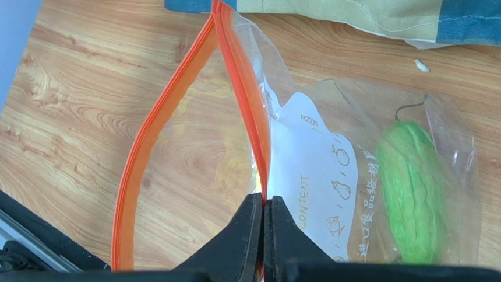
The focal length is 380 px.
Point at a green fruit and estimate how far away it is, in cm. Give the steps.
Position in the image: (410, 170)
Opposite edges: (383, 196), (444, 186)
Size in pixels = √((444 - 383)² + (196 - 186)²) = 62 px
Actual size ≈ 5.2 cm
Depth = focal length × actual size / size in pixels = 380 × 5.2 / 62 = 31.9 cm
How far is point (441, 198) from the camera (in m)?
0.304
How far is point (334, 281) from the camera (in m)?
0.034
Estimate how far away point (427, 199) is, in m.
0.296
